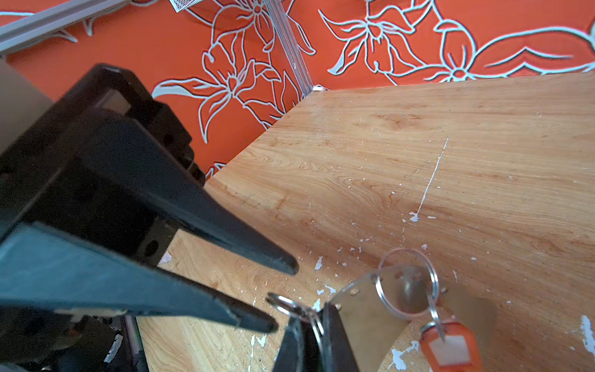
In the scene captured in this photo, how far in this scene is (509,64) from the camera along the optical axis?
1.531 feet

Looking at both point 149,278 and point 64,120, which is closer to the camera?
point 149,278

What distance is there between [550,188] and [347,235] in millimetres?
247

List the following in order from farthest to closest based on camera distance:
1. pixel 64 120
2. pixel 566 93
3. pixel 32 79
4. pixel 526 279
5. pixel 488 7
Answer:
pixel 32 79 > pixel 488 7 > pixel 566 93 > pixel 526 279 > pixel 64 120

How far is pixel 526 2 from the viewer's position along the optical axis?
398 millimetres

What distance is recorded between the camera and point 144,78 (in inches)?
25.70

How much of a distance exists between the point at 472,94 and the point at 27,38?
861mm

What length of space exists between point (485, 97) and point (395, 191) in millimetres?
264

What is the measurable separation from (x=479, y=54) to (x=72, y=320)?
0.680 metres

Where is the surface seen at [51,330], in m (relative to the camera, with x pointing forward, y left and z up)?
(0.114, 0.099, -0.055)

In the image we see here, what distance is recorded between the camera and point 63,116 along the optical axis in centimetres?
10.3

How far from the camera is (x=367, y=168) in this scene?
0.453 meters

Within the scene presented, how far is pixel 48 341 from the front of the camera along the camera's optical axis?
11.3 cm

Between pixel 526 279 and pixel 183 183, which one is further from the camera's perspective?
pixel 526 279

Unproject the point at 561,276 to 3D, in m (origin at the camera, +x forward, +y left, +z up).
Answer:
(0.216, -0.239, -0.076)

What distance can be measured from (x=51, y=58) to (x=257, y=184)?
1.585 ft

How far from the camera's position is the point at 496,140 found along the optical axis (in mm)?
358

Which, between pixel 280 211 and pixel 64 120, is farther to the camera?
pixel 280 211

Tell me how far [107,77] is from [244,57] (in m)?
0.759

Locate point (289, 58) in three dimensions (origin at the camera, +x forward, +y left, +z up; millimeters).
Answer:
(879, 25, 418)

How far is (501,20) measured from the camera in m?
0.435

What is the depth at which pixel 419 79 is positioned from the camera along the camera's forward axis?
616 millimetres

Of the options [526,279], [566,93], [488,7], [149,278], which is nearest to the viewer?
[149,278]
